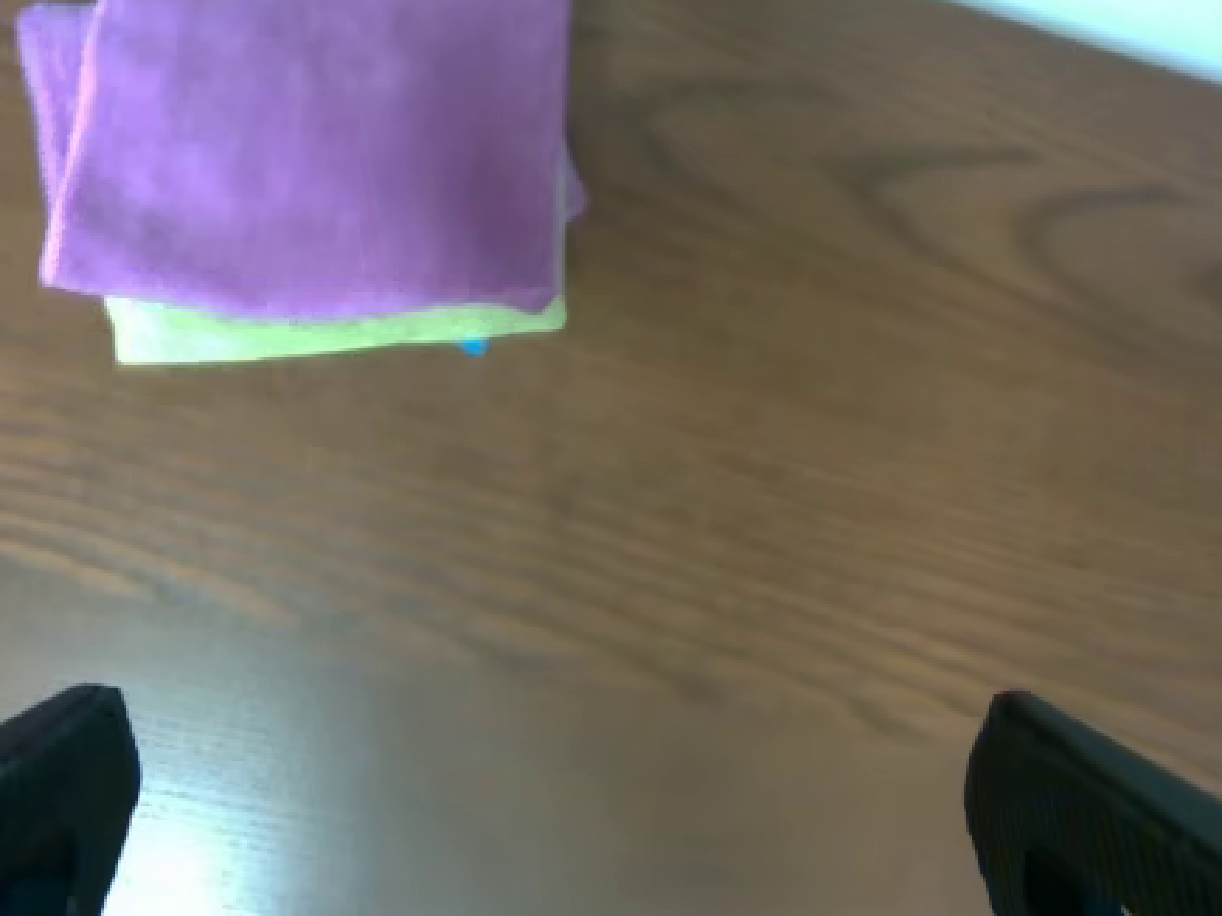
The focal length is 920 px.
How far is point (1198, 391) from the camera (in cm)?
44.7
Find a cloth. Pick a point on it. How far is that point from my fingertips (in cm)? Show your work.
Where the fingertips would meet: pixel (534, 738), depth ≈ 9.5 cm
Cloth: pixel (316, 186), depth ≈ 29.9 cm
Forward = object depth - fingertip depth = 29.9 - 9.5 = 20.4 cm
Right of the fingertips ≈ -7.4 cm
Down from the fingertips ≈ -10.9 cm
Distance = √(forward² + right² + down²) = √(20.4² + (-7.4)² + (-10.9)²) = 24.3 cm
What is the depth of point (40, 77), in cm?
29.2
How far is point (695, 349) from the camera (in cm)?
40.8
